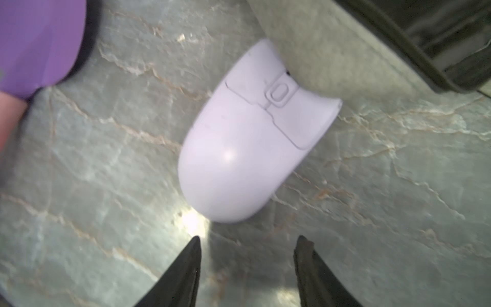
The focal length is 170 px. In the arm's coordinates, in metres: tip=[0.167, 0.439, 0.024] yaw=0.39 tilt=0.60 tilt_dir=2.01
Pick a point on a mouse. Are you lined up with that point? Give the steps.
Mouse: at (261, 122)
Where the gripper would land, going straight down: (245, 241)
Error right in the image ≈ 0.008 m
Error up in the image ≈ 0.063 m
Image right, in the arm's axes = (cos(yaw), sin(yaw)) = (cos(0.39), sin(0.39)) = (0.925, 0.380)
Image up, in the arm's axes = (-sin(yaw), cos(yaw)) = (-0.380, 0.925)
Move = error right × image right + error up × image up = 0.008 × (0.925, 0.380) + 0.063 × (-0.380, 0.925) = (-0.017, 0.061) m
Goal = tip + move = (0.167, 0.439) + (-0.017, 0.061) = (0.150, 0.500) m
Distance to move = √((-0.017)² + 0.061²) = 0.063 m
Lined up (within 0.02 m)? 0.063 ≥ 0.02, so no
